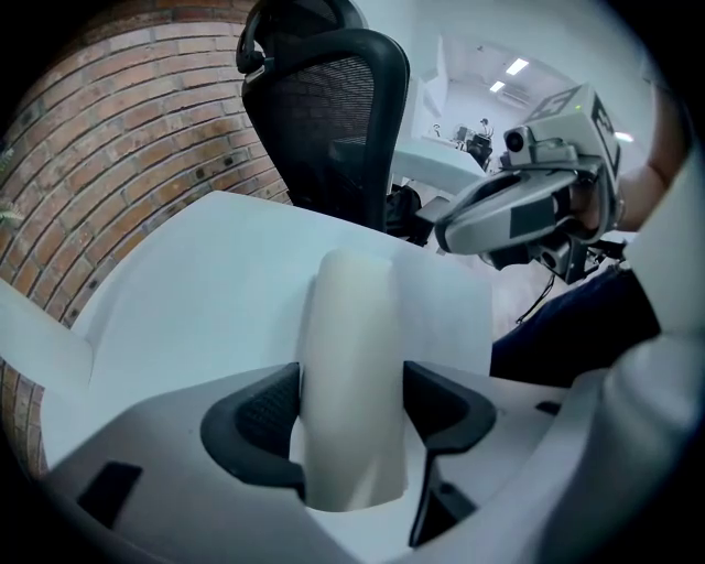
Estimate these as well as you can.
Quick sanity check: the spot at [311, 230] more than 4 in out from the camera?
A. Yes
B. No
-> A. Yes
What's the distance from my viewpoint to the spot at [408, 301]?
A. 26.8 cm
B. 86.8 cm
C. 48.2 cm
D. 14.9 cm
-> D. 14.9 cm
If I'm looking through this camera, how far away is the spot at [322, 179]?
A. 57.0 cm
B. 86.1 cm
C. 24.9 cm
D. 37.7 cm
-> D. 37.7 cm
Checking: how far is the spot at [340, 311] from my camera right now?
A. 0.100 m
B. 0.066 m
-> A. 0.100 m
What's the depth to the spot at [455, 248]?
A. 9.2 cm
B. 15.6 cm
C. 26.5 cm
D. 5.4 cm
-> A. 9.2 cm
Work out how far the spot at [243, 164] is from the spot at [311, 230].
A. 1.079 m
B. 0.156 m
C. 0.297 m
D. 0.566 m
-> D. 0.566 m
